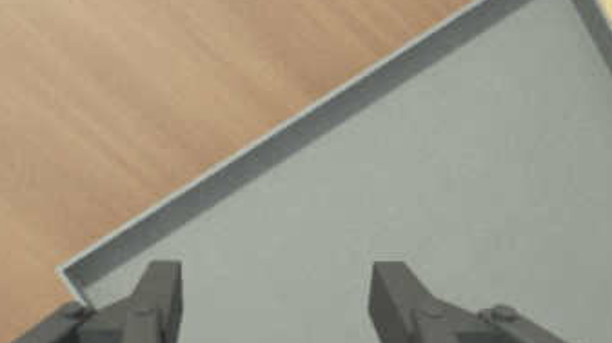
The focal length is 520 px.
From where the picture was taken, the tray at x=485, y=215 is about 23.0 cm away.
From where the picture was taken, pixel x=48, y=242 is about 18.8 cm away.
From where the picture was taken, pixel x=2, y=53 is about 18.9 cm away.
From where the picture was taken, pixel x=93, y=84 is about 19.7 cm away.
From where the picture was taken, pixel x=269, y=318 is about 20.5 cm away.
